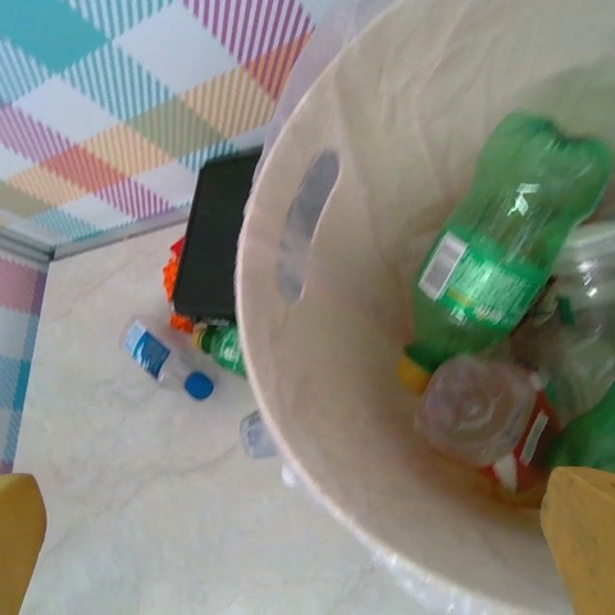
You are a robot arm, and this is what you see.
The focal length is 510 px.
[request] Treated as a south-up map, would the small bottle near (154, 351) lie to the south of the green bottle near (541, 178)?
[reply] no
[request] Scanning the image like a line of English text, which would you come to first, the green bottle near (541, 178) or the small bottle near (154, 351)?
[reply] the small bottle
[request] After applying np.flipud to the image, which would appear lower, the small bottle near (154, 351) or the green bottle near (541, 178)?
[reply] the green bottle
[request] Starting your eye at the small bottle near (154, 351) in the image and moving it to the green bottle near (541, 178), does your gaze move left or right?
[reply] right
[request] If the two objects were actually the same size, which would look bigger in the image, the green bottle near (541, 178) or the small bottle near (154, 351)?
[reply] the green bottle
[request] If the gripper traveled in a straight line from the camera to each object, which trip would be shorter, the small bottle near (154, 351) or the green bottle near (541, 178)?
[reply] the green bottle
